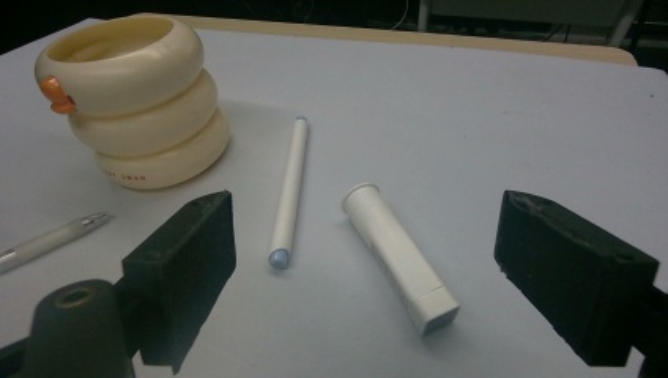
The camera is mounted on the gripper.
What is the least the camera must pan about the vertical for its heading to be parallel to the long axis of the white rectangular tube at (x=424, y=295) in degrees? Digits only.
18

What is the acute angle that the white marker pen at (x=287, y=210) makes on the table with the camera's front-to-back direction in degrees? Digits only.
6

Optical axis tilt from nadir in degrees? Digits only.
45

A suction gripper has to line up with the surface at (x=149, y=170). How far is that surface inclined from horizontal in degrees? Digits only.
78

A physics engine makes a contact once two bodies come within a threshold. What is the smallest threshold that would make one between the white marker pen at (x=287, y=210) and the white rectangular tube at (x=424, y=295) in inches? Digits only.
1.2

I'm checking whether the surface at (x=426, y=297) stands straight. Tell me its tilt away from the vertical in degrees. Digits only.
80

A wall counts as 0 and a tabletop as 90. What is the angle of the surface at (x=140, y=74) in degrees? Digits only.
21

